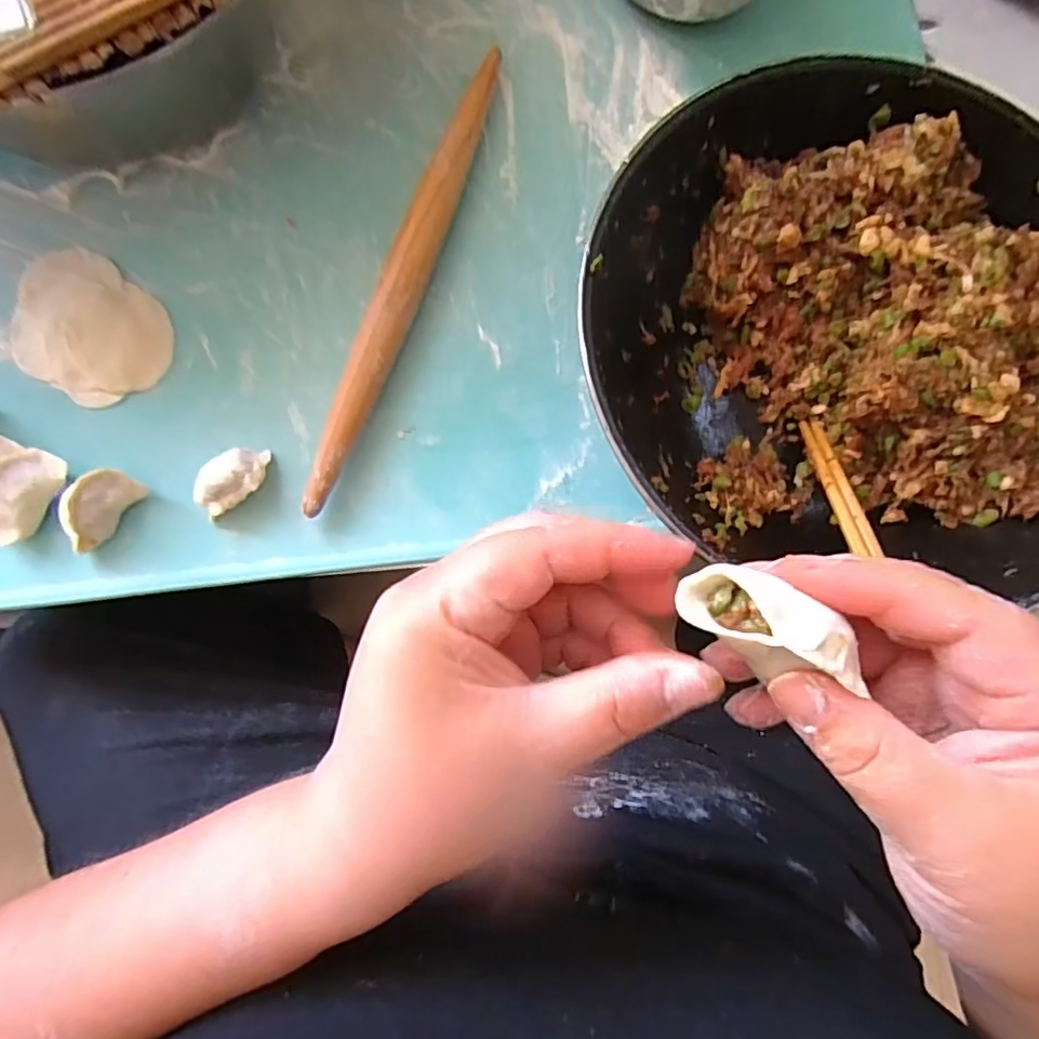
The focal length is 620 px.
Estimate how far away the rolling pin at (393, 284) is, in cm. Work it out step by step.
Endpoints: (498, 47), (308, 519)
Physical size ≈ 31.5 cm
Size in pixels = sqrt((498 - 308)^2 + (519 - 47)^2) = 509 px
Distance = focal length * physical size / size in pixels = 620 * 31.5 / 509 = 38.4 cm
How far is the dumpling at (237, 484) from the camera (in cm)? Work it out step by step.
Endpoints: (200, 507), (269, 450)
Physical size ≈ 5.2 cm
Size in pixels = sqrt((269 - 200)^2 + (507 - 450)^2) = 89 px
Distance = focal length * physical size / size in pixels = 620 * 5.2 / 89 = 36.2 cm
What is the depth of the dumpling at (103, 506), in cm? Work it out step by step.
Endpoints: (133, 479), (73, 550)
Physical size ≈ 5.2 cm
Size in pixels = sqrt((133 - 73)^2 + (550 - 479)^2) = 93 px
Distance = focal length * physical size / size in pixels = 620 * 5.2 / 93 = 34.7 cm
